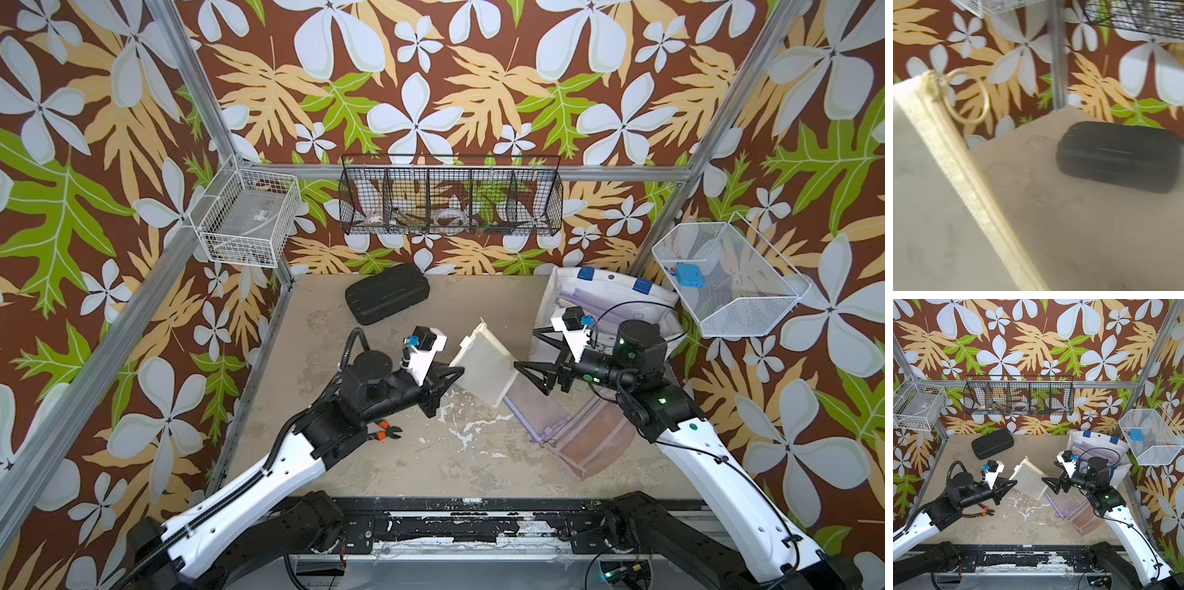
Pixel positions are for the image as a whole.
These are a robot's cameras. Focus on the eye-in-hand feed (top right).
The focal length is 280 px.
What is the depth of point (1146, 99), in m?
0.659
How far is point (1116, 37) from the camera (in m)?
0.663
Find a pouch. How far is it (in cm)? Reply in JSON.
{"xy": [961, 249], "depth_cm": 14.4}
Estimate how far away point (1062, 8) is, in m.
0.771
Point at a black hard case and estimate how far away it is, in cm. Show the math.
Location: (1118, 157)
Edges: (1058, 142), (1182, 166)
Span in the image = sqrt((1182 - 1058)**2 + (166 - 142)**2) = 126 px
Real span ~ 24.9 cm
Depth = focal length * real span / span in the image = 280 * 24.9 / 126 = 55.3 cm
